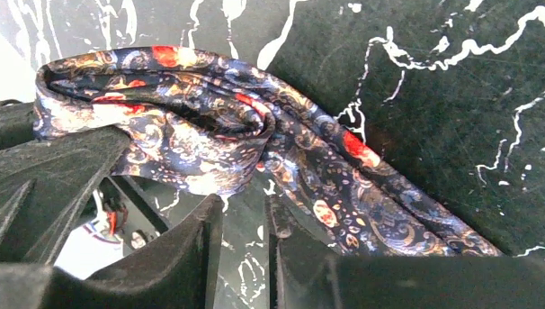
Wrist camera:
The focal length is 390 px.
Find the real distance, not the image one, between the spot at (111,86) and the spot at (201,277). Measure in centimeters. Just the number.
8.0
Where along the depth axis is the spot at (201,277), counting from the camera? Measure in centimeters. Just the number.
10.3
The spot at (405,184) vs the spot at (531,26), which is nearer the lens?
spot at (531,26)
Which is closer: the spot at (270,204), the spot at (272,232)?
spot at (272,232)
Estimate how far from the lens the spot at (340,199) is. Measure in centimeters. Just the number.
16.1
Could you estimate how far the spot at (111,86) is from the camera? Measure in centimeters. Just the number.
14.1
